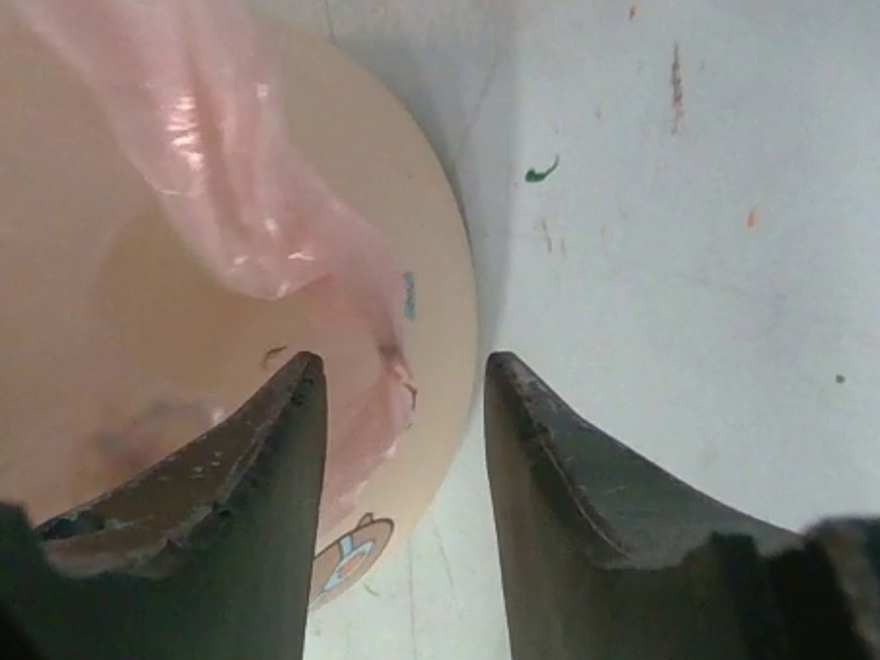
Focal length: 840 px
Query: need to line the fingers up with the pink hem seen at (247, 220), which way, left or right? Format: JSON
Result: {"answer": "left"}
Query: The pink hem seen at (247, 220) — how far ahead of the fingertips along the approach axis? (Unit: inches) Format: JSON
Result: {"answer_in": 0.8}
